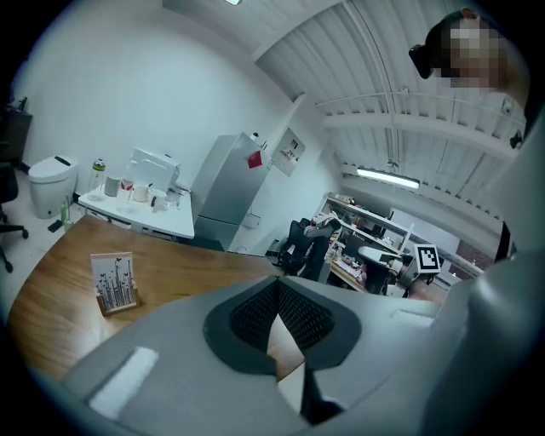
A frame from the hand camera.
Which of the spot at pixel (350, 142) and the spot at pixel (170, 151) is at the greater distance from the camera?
The spot at pixel (350, 142).
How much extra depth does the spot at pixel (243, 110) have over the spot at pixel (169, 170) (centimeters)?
74 centimetres.
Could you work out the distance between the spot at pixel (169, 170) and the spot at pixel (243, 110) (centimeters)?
137 centimetres.
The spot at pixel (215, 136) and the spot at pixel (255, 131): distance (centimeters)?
58 centimetres.
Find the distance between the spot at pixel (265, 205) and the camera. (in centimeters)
204 centimetres.
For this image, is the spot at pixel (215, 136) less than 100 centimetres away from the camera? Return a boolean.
False
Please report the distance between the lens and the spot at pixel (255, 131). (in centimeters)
163 centimetres.
